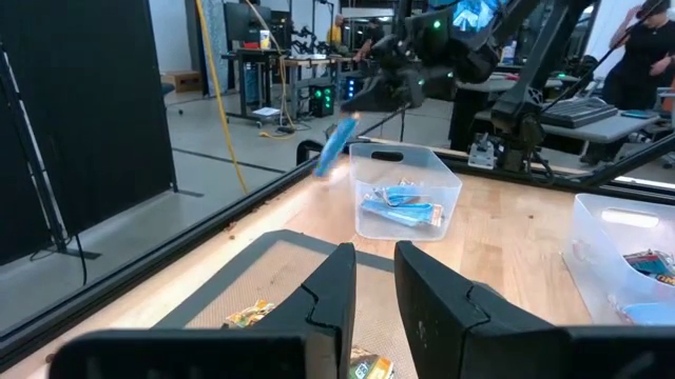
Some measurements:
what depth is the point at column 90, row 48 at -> Estimated at 1.80 m.
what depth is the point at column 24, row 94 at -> Estimated at 1.53 m.
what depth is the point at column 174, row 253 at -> Estimated at 0.39 m.
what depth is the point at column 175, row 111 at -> Estimated at 4.94 m.
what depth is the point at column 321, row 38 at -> Estimated at 5.26 m.
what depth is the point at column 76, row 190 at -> Estimated at 1.83 m.
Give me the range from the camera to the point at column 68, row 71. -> The camera is 1.70 m from the point at column 68, row 71.
